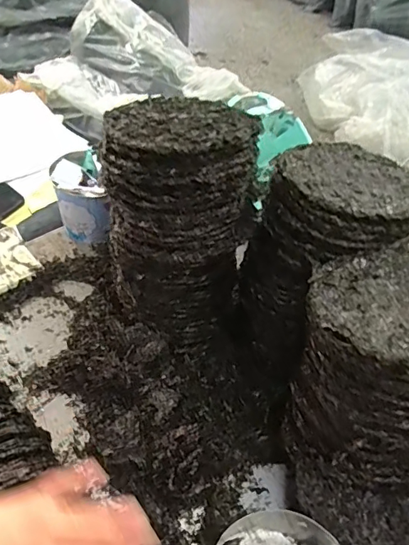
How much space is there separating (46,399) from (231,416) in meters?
0.32

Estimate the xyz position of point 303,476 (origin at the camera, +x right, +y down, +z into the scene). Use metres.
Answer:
(0.140, 0.288, 0.632)

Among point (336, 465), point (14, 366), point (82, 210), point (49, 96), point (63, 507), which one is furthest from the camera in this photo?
point (49, 96)

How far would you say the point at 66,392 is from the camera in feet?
2.49

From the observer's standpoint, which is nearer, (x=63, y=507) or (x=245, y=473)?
(x=63, y=507)

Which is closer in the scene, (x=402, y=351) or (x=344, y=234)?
(x=402, y=351)

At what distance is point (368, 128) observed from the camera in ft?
9.10

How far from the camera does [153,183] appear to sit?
58.0cm

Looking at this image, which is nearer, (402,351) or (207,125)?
(402,351)

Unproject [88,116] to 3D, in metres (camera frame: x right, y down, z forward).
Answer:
(-0.323, -0.416, 1.327)

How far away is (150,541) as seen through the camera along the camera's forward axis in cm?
34.8

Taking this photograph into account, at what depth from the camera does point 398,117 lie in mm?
2663

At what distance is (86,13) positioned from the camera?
1.61 m

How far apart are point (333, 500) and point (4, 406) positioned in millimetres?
462

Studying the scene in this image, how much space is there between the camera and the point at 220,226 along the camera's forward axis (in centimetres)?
64.6

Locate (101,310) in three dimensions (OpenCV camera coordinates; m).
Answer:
(-0.198, 0.073, 0.864)

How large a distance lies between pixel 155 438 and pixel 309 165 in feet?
1.49

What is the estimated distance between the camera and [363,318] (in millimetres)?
513

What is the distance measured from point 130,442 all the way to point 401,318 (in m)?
0.41

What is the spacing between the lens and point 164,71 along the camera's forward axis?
1.43m

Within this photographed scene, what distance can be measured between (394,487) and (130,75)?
4.129ft

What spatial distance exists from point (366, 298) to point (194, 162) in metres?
0.25

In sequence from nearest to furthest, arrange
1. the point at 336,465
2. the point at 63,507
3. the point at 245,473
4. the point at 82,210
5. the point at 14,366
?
the point at 63,507 → the point at 336,465 → the point at 245,473 → the point at 14,366 → the point at 82,210
